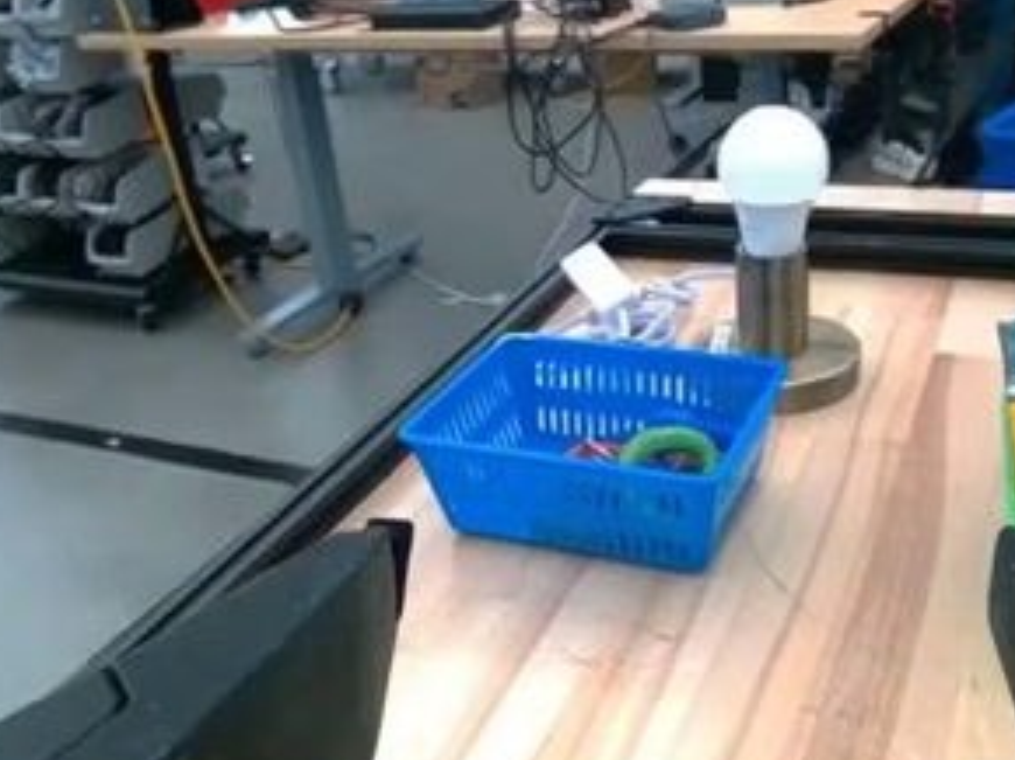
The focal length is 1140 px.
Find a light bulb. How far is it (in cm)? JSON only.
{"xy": [775, 162], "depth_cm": 57.9}
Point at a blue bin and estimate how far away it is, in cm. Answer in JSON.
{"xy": [547, 394], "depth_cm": 59.1}
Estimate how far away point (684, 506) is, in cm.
46.4
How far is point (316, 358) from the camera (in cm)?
272.2
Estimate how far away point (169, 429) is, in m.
2.447
